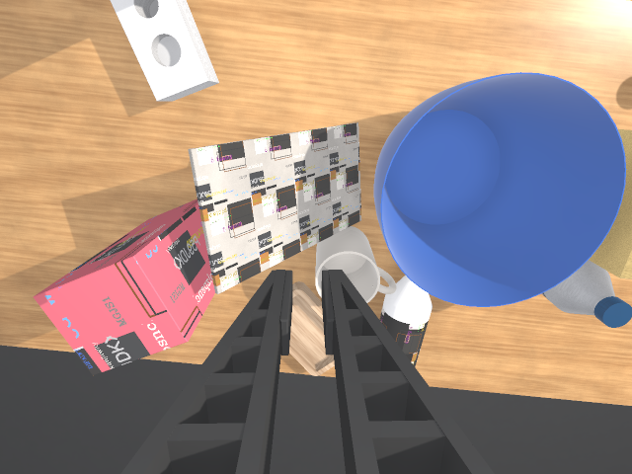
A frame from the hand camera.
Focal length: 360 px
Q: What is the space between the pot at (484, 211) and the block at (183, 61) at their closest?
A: 221 mm
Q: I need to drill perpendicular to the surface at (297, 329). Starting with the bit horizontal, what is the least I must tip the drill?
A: 90 deg
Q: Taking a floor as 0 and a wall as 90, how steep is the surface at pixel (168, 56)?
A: 0 deg
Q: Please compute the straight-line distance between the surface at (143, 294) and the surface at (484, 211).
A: 448 mm
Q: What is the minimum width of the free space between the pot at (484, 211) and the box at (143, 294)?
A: 205 mm
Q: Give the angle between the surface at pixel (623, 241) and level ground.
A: 90 deg
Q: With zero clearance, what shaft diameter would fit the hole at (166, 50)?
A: 34 mm
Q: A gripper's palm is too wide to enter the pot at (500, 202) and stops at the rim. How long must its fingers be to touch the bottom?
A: 179 mm
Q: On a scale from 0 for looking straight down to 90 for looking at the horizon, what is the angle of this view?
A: 20 deg
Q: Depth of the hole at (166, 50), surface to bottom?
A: 16 mm
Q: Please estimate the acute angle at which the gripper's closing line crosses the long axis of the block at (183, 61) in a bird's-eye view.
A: 70 deg
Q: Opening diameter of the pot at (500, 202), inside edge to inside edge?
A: 223 mm
